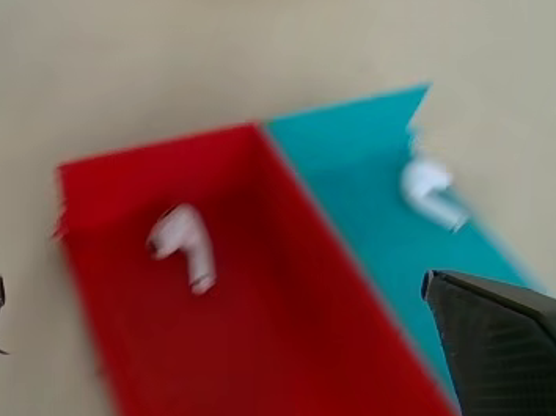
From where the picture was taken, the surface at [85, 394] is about 7in away.
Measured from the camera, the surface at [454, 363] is 4in away.
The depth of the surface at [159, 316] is 8in.
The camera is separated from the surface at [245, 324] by 8in.
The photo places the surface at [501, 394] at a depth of 3in.
